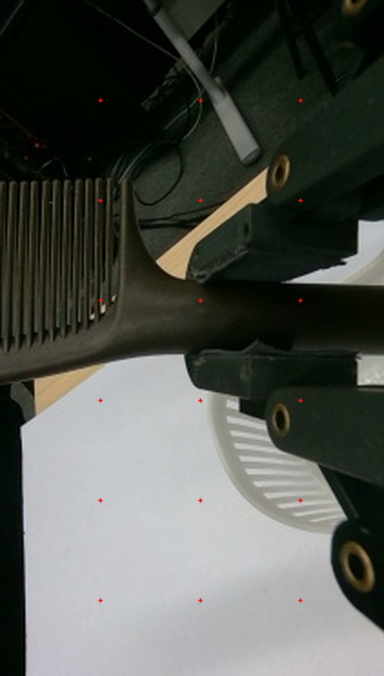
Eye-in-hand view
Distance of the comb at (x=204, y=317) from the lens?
That's 0.091 m.

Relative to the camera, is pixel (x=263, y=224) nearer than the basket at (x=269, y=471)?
Yep.

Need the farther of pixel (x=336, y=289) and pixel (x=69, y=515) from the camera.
It's pixel (x=69, y=515).

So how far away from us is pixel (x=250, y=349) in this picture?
Close to 0.080 m.

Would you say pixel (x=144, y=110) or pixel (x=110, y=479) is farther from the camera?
That would be pixel (x=144, y=110).

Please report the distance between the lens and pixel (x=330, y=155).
Roughly 0.058 m from the viewpoint.

